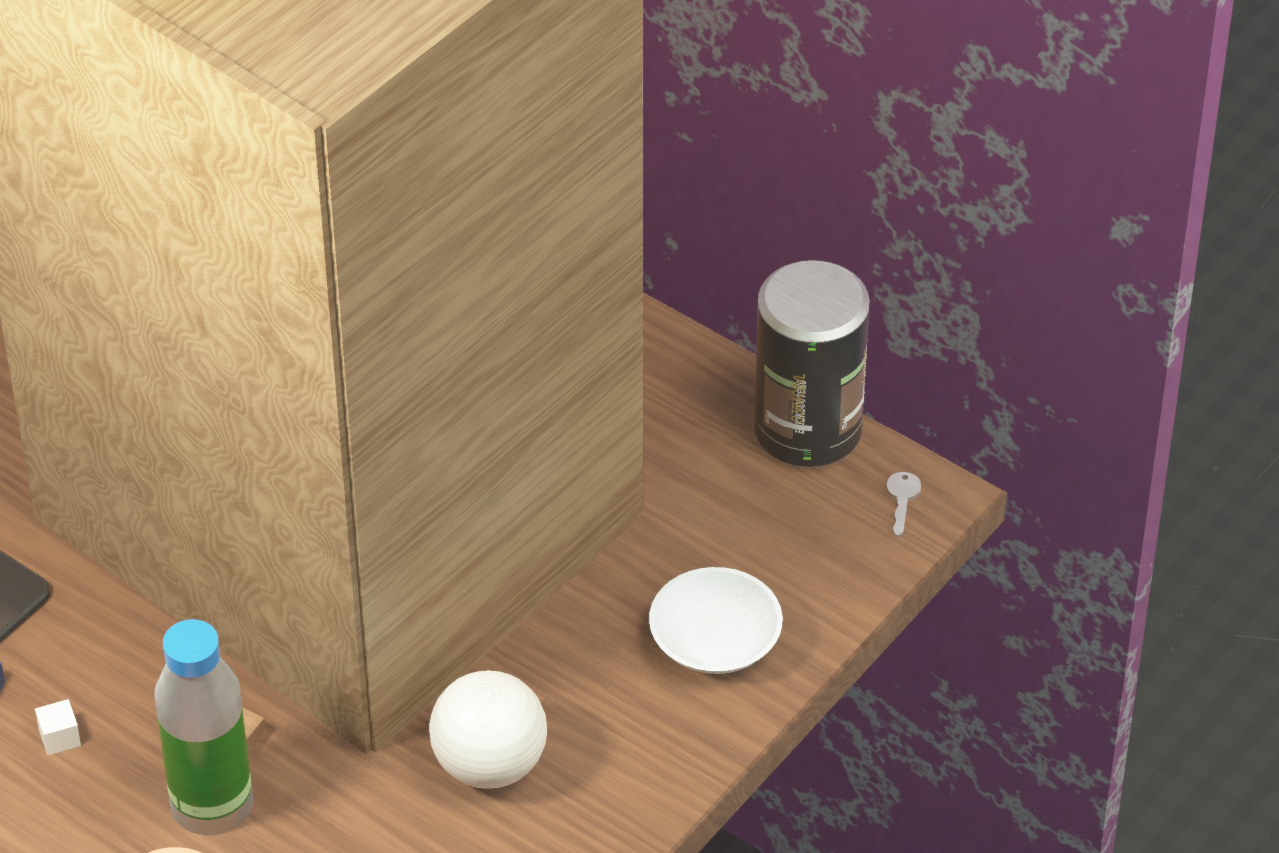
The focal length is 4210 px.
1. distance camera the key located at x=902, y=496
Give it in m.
Around 2.54 metres
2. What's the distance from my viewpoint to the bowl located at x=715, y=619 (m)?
Around 2.48 metres
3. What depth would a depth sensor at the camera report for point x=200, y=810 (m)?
Around 2.36 metres
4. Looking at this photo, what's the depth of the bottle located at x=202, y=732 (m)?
Around 2.31 metres
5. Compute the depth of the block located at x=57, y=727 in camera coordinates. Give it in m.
Around 2.41 metres
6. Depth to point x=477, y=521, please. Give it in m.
Around 2.37 metres
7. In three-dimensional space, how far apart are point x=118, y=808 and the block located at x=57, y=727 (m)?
Around 0.06 metres
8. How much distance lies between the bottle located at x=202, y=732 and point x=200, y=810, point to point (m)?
Around 0.07 metres
